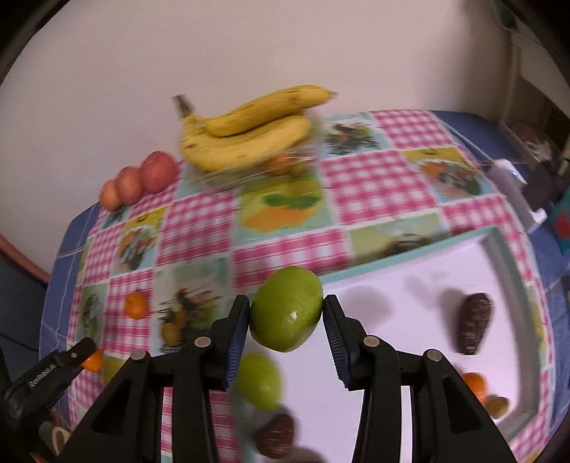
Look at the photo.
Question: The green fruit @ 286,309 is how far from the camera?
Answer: approximately 10.4 centimetres

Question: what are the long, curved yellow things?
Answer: they're bananas.

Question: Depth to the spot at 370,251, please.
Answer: approximately 20.0 centimetres

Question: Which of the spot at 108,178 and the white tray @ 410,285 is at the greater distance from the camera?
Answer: the spot at 108,178

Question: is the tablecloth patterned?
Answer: yes, it has a checked pattern with pictures of fruit on it.

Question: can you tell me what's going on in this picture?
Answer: a black two-fingered gripper is holding a green fruit over a white tray with more fruit in it, on a table with a checked, fruit-print cloth and other fruit toward the back.

